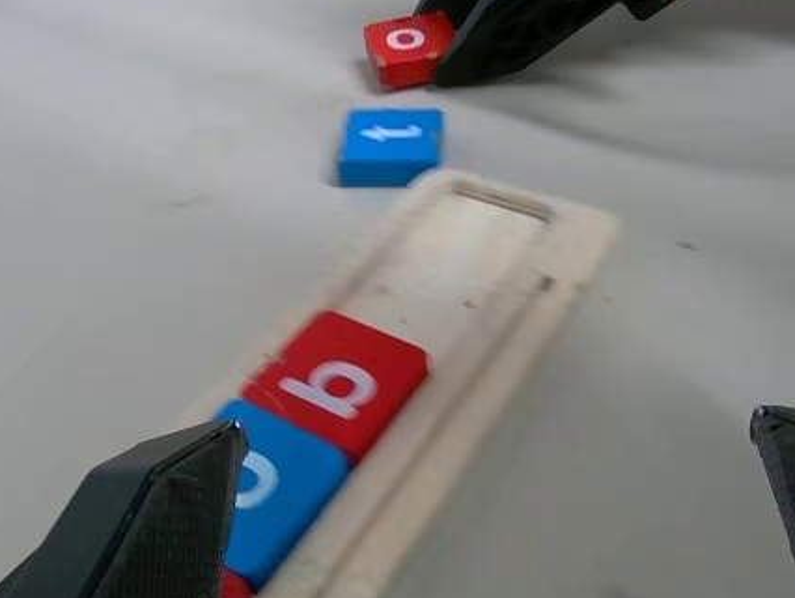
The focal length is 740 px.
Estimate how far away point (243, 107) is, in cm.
25.1
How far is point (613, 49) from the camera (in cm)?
26.7
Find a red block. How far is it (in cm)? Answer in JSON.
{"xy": [344, 378], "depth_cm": 15.6}
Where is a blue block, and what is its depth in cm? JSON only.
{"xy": [392, 144], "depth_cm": 21.7}
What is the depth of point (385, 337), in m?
0.164
